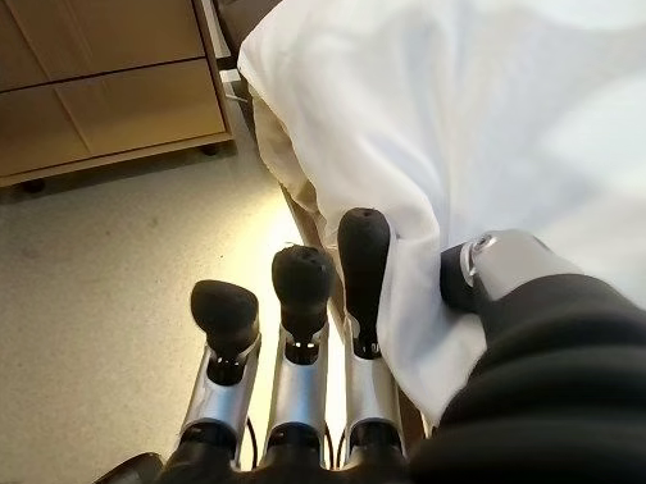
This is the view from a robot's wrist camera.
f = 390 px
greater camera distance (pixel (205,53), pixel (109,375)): pixel (205,53)
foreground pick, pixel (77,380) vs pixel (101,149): pixel (77,380)
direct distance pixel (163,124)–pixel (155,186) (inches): 5
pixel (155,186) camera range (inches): 32
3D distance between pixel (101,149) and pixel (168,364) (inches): 21
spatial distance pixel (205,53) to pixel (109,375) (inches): 24
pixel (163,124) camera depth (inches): 34
